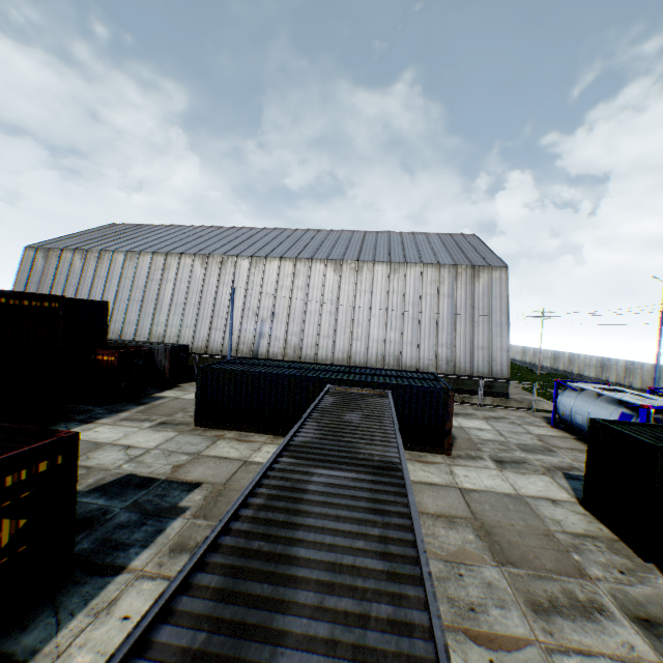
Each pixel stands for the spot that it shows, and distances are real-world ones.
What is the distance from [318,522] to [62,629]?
5301mm

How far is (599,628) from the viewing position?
6.42 meters

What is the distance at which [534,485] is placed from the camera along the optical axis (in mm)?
12398

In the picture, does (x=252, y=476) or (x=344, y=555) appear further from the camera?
(x=252, y=476)

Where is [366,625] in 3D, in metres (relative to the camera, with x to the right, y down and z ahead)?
(0.31, 2.62, 2.95)

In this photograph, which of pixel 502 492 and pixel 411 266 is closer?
pixel 502 492

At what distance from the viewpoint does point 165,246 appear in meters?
34.6

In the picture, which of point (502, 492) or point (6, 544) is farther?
point (502, 492)

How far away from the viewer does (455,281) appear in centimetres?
2886

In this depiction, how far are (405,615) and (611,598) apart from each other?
7505mm

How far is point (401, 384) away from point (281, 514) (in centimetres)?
1122

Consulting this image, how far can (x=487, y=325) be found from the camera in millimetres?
27750

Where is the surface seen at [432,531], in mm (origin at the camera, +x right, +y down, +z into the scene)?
(2780, 5518, 9125)

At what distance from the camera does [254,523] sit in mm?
4270

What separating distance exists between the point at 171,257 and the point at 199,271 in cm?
346

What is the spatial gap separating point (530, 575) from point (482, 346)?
71.2 feet

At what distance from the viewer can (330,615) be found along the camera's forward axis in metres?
3.02

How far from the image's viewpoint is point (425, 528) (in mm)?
9242

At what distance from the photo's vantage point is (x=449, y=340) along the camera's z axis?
27859 millimetres

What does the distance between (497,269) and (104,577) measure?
3078 cm

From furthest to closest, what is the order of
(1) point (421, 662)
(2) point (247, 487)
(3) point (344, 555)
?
1. (2) point (247, 487)
2. (3) point (344, 555)
3. (1) point (421, 662)

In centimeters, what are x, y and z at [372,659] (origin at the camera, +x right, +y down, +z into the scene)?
(33, 262, 265)

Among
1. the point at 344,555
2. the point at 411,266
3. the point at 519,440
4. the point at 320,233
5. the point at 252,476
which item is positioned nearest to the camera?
the point at 344,555
